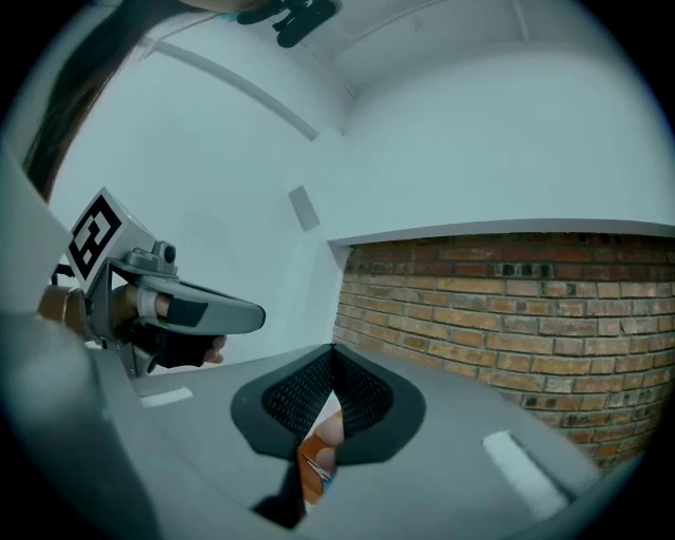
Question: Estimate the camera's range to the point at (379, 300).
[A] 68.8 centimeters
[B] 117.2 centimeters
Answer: A

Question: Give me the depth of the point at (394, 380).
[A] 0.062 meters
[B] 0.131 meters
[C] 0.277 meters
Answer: A

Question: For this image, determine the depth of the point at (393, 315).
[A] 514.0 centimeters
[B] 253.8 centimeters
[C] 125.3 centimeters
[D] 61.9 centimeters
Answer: D

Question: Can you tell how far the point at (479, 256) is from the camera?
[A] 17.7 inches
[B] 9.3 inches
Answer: A

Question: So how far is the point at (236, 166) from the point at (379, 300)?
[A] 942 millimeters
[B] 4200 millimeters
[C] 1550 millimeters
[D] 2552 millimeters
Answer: A

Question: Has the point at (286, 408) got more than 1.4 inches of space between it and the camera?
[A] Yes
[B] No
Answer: A

